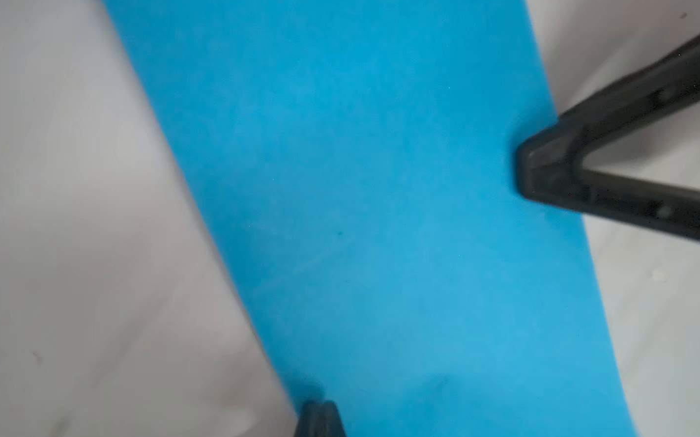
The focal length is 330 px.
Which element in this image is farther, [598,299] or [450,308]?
[598,299]

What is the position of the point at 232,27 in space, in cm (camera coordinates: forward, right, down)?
(7.3, -2.6, -4.0)

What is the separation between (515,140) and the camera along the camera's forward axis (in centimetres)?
10.5

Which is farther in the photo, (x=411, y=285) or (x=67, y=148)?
(x=411, y=285)

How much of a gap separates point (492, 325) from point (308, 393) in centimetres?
6.3

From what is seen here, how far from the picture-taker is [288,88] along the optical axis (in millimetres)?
79

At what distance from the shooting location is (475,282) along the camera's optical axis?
0.107 meters

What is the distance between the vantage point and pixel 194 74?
72 mm

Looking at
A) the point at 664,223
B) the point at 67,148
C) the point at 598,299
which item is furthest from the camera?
the point at 598,299

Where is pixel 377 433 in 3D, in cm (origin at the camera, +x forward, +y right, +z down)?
(10.2, 0.8, 6.4)

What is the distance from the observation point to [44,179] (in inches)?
2.54

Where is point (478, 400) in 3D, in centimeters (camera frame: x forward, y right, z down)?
(11.4, 4.3, 5.8)

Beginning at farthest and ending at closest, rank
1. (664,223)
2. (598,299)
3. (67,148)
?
(598,299), (664,223), (67,148)

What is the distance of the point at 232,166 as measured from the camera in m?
0.077

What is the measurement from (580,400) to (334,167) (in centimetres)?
13.1

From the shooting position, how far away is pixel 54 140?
0.211 ft

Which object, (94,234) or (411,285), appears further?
(411,285)

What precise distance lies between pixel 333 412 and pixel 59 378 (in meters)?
0.067

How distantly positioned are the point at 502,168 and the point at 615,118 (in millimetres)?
27

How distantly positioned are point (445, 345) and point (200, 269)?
7.7cm

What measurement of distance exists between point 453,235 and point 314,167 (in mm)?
47

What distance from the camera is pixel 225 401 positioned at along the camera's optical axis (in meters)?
0.085

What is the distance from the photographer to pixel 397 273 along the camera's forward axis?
0.097 metres
